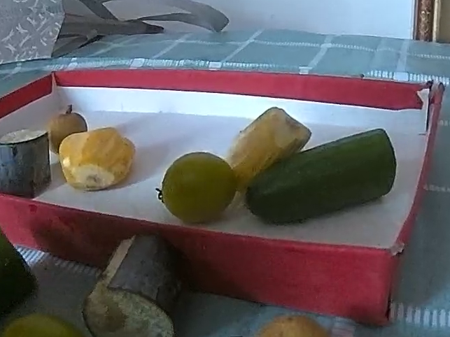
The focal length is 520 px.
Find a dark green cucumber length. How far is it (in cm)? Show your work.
Pixel: (322, 178)
Endpoints: (245, 204), (395, 158)
Apparent span = √((395 − 245)² + (204 − 158)²) = 157 px
True span ≈ 7.7 cm
Depth = focal length × true span / apparent span = 520 × 7.7 / 157 = 25.5 cm
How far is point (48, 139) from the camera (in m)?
0.287
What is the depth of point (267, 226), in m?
0.252
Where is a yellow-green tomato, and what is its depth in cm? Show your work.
Pixel: (199, 187)
Endpoints: (168, 167), (228, 207)
Apparent span = √((228 − 168)² + (207 − 167)²) = 72 px
True span ≈ 3.6 cm
Depth = focal length × true span / apparent span = 520 × 3.6 / 72 = 26.0 cm
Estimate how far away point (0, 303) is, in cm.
19.3
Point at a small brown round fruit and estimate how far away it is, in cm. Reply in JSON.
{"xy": [68, 122], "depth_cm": 31.7}
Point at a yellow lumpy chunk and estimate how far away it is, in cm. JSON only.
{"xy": [96, 161], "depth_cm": 27.7}
